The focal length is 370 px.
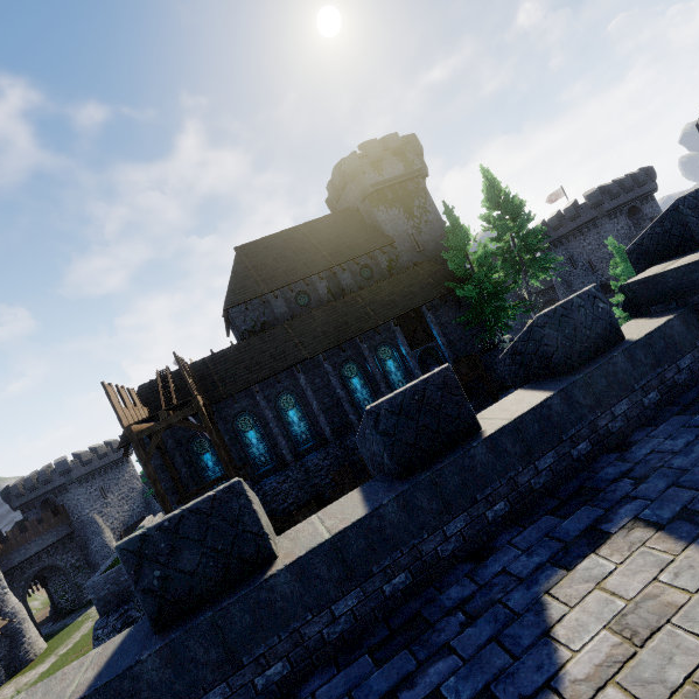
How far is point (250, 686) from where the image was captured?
3.55 meters

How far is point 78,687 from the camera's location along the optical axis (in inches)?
131

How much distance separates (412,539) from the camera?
4.22 meters

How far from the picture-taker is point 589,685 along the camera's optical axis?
2535 mm

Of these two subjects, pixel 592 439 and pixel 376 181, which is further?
pixel 376 181

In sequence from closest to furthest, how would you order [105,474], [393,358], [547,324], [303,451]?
[547,324]
[303,451]
[393,358]
[105,474]

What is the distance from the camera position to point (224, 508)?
13.0 feet

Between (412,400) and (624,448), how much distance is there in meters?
2.96

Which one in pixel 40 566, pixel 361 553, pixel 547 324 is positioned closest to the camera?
pixel 361 553

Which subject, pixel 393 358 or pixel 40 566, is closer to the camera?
pixel 393 358

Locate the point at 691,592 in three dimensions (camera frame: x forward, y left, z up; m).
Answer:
(2.84, -2.55, -1.82)

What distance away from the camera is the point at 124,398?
1772 cm

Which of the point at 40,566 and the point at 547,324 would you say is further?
the point at 40,566

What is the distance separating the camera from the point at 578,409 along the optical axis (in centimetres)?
515

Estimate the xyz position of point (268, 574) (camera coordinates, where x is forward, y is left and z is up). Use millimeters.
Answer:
(3784, 833, -2314)

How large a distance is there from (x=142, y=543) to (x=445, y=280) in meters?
29.2

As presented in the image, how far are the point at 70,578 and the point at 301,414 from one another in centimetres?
4252

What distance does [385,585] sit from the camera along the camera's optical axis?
4.06m

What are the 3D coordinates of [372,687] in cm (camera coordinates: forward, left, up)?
(323, -20, -296)

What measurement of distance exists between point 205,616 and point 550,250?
59092 mm

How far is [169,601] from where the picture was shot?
370 centimetres

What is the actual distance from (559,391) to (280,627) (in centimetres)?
439

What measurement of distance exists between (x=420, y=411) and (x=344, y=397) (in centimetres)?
2114
